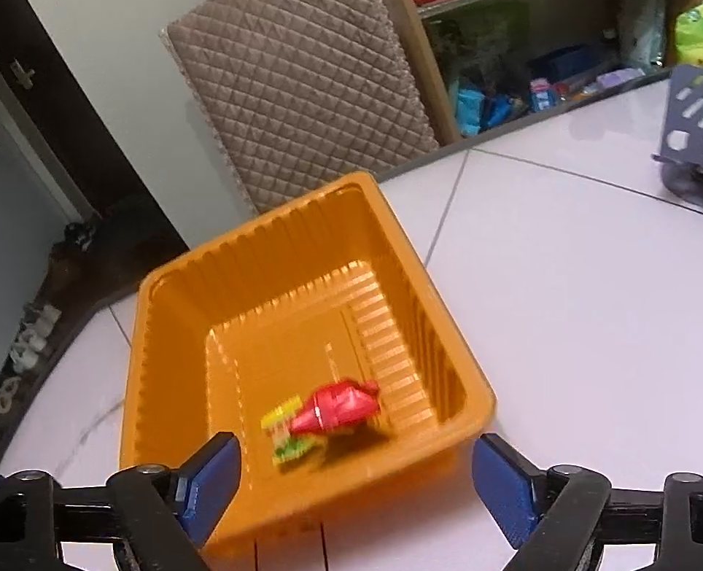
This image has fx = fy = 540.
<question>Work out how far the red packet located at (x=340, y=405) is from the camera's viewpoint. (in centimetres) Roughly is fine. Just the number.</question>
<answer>30</answer>
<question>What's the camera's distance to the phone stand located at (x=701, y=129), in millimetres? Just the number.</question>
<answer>332</answer>
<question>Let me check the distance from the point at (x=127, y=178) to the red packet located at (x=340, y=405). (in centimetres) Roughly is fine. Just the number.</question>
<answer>304</answer>
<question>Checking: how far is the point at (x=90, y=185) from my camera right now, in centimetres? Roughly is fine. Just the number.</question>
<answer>298</answer>
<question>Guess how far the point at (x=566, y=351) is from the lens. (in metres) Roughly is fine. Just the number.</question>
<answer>0.32</answer>
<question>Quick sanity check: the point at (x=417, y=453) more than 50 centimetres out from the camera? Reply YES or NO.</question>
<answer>NO</answer>
